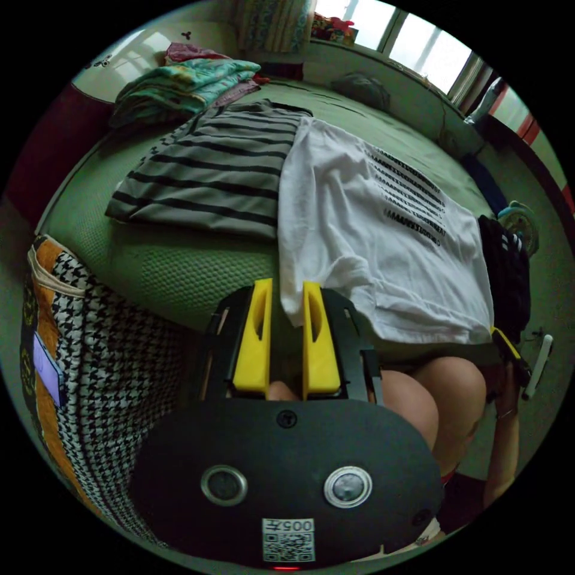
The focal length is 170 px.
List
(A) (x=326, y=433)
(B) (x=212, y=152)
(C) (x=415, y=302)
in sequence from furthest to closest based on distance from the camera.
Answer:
(C) (x=415, y=302)
(B) (x=212, y=152)
(A) (x=326, y=433)

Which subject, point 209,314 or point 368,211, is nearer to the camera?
point 209,314

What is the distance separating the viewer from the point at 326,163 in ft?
0.70

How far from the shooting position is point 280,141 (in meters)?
0.21

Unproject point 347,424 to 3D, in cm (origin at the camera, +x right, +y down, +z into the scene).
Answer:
(2.0, 4.5, 4.5)

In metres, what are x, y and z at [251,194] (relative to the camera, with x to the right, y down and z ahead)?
(-0.051, -0.132, 0.201)

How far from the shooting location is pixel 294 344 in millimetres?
233

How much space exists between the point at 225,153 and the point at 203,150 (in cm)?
3.5

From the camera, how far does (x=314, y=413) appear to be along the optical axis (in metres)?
0.05

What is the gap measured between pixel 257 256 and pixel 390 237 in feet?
0.74

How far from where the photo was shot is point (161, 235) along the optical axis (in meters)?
0.19

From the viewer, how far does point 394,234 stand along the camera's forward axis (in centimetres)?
25.8

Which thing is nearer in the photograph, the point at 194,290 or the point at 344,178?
the point at 194,290

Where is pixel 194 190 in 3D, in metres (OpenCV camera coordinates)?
(-0.129, -0.139, 0.184)

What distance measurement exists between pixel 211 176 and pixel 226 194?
4.4 centimetres

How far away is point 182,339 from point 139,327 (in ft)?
0.70

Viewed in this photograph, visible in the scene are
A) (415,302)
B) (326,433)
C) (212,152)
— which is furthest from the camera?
(415,302)

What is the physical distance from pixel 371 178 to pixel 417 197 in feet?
0.44

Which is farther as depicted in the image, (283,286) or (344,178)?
(344,178)

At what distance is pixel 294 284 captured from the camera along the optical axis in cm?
19.5

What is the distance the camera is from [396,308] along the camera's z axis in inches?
9.02

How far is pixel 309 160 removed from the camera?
207 millimetres

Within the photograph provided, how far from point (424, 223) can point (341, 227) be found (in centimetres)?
20.0
